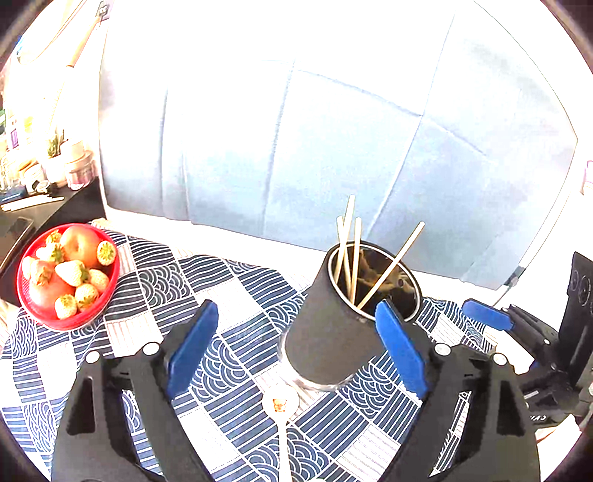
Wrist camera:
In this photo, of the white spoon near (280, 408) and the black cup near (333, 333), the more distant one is the white spoon.
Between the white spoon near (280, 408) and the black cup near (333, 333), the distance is 13.1 centimeters.
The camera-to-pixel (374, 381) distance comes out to 27.0 centimeters.
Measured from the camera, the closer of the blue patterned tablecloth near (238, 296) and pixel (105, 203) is the blue patterned tablecloth near (238, 296).
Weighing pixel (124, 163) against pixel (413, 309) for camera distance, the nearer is pixel (413, 309).
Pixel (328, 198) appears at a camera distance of 38.1 centimeters.
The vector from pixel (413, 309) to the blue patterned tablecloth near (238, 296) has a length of 24.7 centimeters.
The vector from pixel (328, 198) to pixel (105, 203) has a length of 50.7 centimeters.
